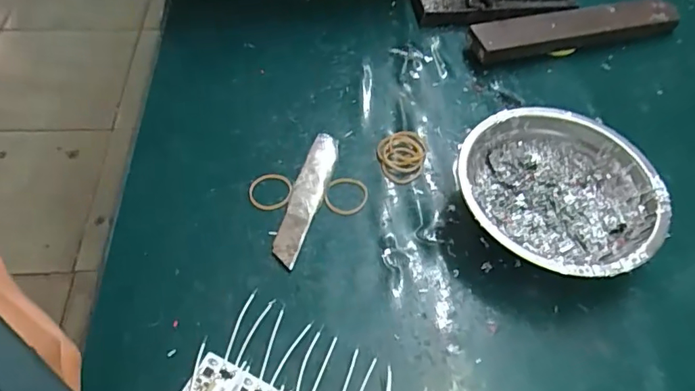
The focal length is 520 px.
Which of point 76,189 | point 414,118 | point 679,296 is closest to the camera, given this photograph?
point 679,296

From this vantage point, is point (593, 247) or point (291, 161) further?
point (291, 161)

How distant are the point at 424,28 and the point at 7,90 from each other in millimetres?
1513

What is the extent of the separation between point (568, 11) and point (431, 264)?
0.275 m

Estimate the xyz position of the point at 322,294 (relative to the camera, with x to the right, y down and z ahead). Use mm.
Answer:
(-16, 61, 320)

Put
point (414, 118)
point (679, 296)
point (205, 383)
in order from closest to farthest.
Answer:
point (205, 383) → point (679, 296) → point (414, 118)

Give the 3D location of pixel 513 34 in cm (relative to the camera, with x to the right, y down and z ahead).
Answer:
(14.0, -13.5, 43.9)

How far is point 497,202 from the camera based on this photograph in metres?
0.353

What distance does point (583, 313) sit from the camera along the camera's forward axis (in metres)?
0.318

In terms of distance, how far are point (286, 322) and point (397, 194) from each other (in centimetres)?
12.0

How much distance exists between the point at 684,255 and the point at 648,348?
76 mm

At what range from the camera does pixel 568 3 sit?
468 millimetres

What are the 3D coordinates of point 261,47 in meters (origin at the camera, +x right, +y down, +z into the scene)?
(-0.074, -0.129, 0.453)

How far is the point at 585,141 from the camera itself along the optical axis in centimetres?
36.0

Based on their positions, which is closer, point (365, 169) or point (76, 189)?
point (365, 169)

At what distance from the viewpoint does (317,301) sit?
0.316 m

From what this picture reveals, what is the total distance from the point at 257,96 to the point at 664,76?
0.341 m

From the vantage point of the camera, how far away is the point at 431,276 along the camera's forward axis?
12.91 inches

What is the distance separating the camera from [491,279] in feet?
1.081

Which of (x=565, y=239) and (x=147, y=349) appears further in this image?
(x=565, y=239)

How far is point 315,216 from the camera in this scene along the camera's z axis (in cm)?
35.1

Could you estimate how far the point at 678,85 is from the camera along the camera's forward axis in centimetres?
43.7

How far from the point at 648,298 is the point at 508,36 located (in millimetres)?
233
